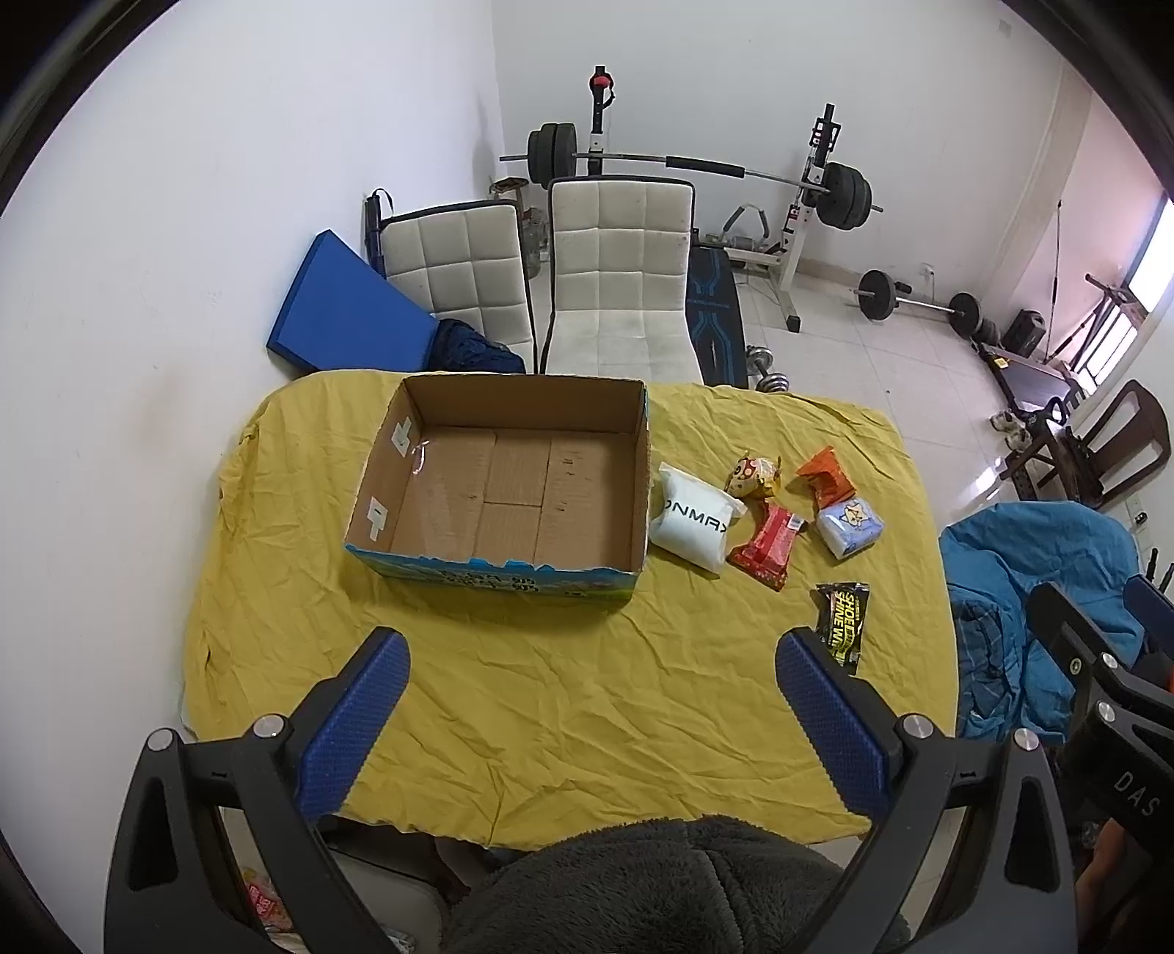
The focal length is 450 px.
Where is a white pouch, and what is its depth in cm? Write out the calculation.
Location: (694, 519)
Endpoints: (672, 554), (708, 483)
Size in the image = sqrt((708 - 672)**2 + (554 - 483)**2) = 80 px
Real size ~ 10.1 cm
Depth = focal length * real size / size in the image = 450 * 10.1 / 80 = 56.8 cm
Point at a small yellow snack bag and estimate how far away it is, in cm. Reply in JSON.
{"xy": [753, 475], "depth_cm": 57.0}
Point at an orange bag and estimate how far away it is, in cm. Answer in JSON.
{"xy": [825, 478], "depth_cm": 57.6}
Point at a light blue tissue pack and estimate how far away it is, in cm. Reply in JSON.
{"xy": [849, 528], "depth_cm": 53.7}
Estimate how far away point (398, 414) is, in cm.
55.9
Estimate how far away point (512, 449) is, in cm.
62.0
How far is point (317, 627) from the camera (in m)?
0.481
